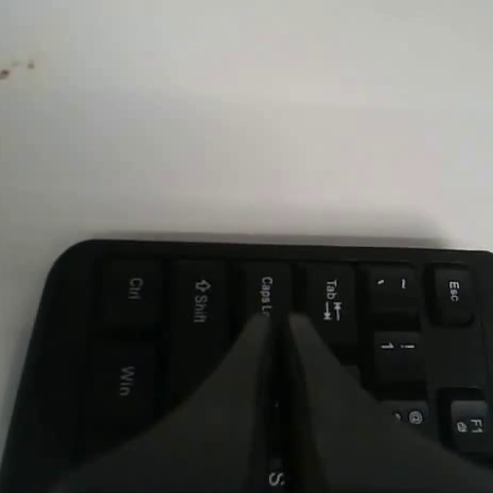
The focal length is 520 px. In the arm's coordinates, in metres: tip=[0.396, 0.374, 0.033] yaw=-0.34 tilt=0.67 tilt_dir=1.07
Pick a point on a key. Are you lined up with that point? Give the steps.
Key: pixel (200, 338)
Going straight down, the gripper lands at: (255, 383)
Gap right in the image ~ -0.018 m
Gap up in the image ~ 0.011 m
Image right, in the arm's axes = (cos(yaw), sin(yaw)) = (cos(-0.34), sin(-0.34)) = (0.943, -0.333)
Image up, in the arm's axes = (-sin(yaw), cos(yaw)) = (0.333, 0.943)
Move = gap right * image right + gap up * image up = -0.018 * (0.943, -0.333) + 0.011 * (0.333, 0.943) = (-0.013, 0.016) m
Target = tip + move = (0.396, 0.374) + (-0.013, 0.016) = (0.383, 0.390) m
Length of the move = sqrt((-0.013)**2 + 0.016**2) = 0.021 m
Lined up (within 0.02 m)? 0.021 >= 0.02, so no
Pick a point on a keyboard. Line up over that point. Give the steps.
Keyboard: pixel (139, 318)
Going straight down, the gripper lands at: (255, 383)
Gap right in the image ~ -0.034 m
Gap up in the image ~ 0.016 m
Image right, in the arm's axes = (cos(yaw), sin(yaw)) = (cos(-0.34), sin(-0.34)) = (0.943, -0.333)
Image up, in the arm's axes = (-sin(yaw), cos(yaw)) = (0.333, 0.943)
Move = gap right * image right + gap up * image up = -0.034 * (0.943, -0.333) + 0.016 * (0.333, 0.943) = (-0.027, 0.026) m
Target = tip + move = (0.396, 0.374) + (-0.027, 0.026) = (0.369, 0.400) m
Length of the move = sqrt((-0.027)**2 + 0.026**2) = 0.037 m
Already lined up (within 0.02 m)? 0.037 >= 0.02, so no
